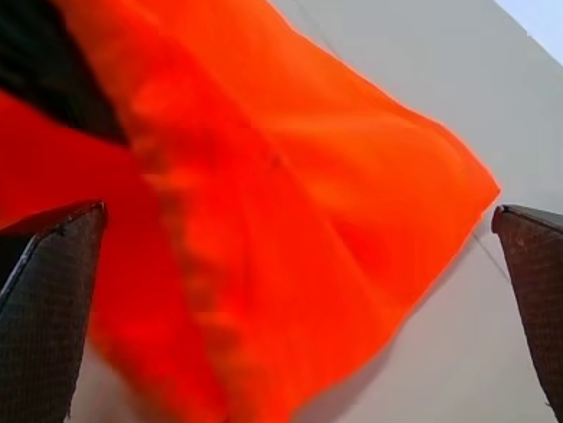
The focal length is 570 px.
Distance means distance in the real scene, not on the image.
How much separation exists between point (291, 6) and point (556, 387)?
32.7 centimetres

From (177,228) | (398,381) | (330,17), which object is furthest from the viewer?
(330,17)

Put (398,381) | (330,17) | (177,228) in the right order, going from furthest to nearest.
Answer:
(330,17) > (398,381) > (177,228)

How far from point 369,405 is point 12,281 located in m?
0.123

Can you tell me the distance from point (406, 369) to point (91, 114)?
0.422 ft

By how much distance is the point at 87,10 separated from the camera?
91 mm

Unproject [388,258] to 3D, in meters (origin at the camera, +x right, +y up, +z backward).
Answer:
(0.035, -0.015, -0.192)

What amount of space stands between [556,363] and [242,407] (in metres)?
0.060

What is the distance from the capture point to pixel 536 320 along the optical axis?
0.091 m

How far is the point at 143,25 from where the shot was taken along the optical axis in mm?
94

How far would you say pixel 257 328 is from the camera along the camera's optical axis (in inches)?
4.53

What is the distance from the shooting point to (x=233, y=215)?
108 millimetres

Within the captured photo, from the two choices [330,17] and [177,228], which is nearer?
[177,228]

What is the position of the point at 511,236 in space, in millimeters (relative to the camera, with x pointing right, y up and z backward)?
(38, -4, -98)

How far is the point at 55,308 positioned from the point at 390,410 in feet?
0.388

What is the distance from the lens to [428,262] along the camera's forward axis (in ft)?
0.683

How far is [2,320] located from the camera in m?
0.062

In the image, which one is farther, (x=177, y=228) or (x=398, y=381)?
(x=398, y=381)

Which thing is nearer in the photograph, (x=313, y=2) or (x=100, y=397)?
(x=100, y=397)

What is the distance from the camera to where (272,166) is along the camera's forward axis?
111 millimetres

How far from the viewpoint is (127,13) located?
0.305ft

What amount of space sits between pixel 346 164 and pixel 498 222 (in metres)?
0.099

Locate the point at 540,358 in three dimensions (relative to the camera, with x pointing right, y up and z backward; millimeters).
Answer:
(40, -23, -90)
